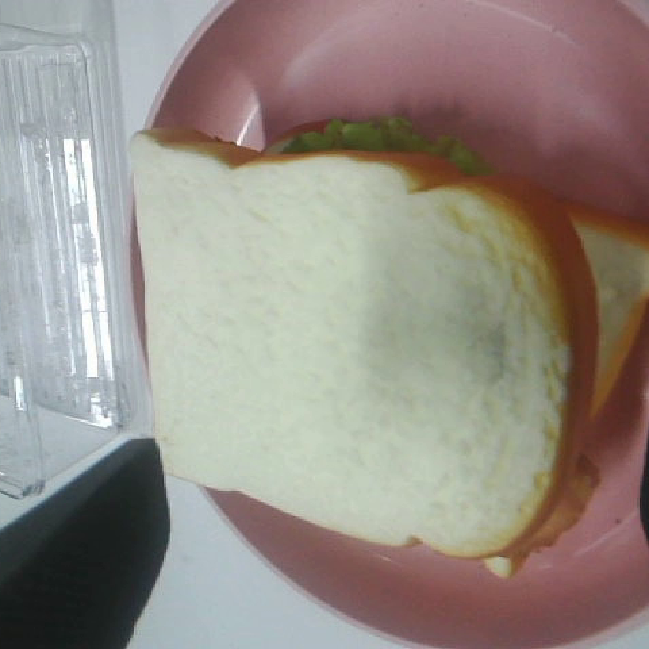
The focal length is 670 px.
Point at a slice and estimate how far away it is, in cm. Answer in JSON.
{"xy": [371, 323], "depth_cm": 16.3}
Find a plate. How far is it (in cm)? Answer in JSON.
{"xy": [582, 95], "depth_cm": 17.3}
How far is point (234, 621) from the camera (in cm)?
30.1
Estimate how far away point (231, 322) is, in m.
0.186
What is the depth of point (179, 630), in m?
0.323
